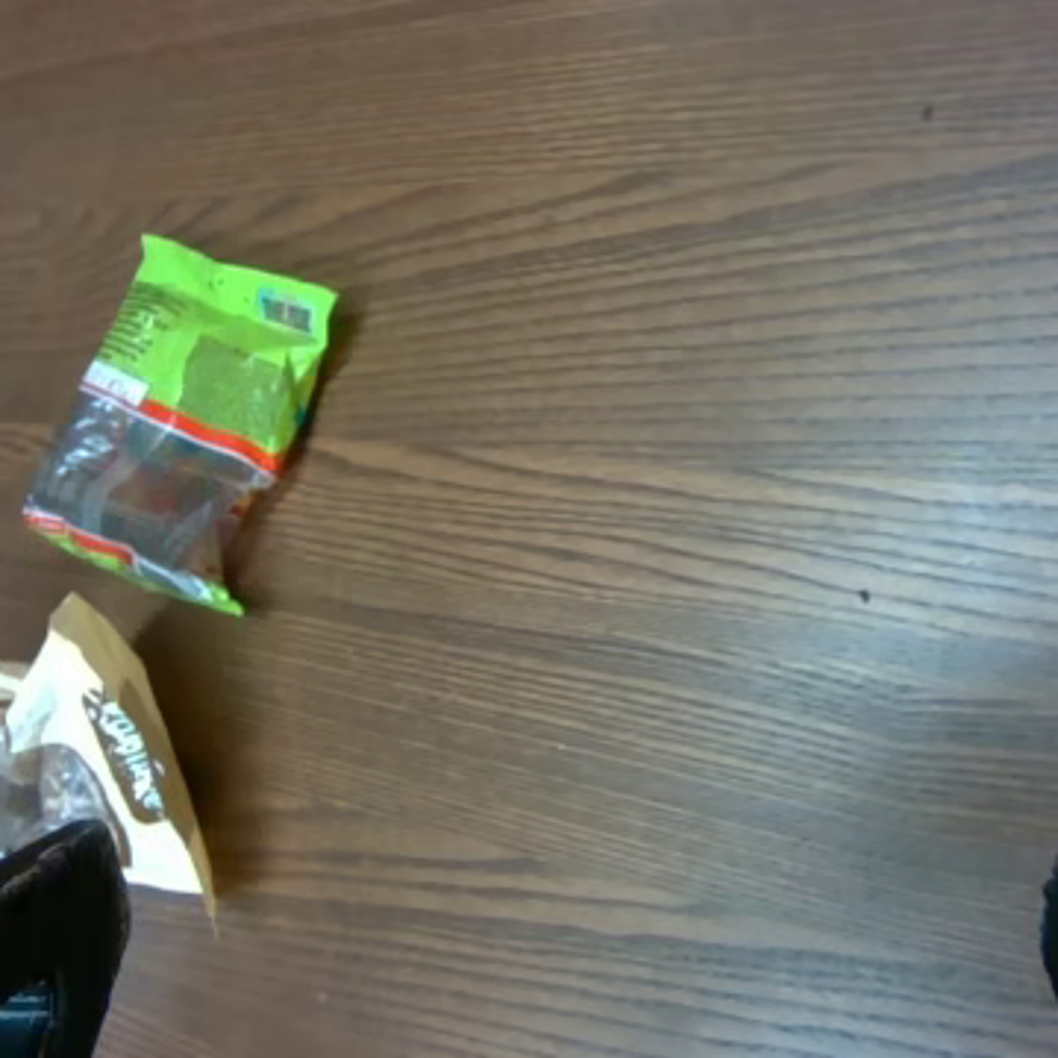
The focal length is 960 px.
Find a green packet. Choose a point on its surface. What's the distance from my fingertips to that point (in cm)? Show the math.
Where the fingertips would meet: pixel (577, 874), depth ≈ 9.5 cm
Green packet: pixel (171, 442), depth ≈ 44.5 cm
Ahead = object depth - fingertip depth = 44.5 - 9.5 = 35.0 cm
Right of the fingertips ≈ -19.0 cm
Down from the fingertips ≈ -7.3 cm
Total distance = √(ahead² + right² + down²) = √(35.0² + (-19.0)² + (-7.3)²) = 40.5 cm
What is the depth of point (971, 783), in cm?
32.4
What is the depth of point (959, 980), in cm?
31.9
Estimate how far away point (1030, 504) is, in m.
0.326
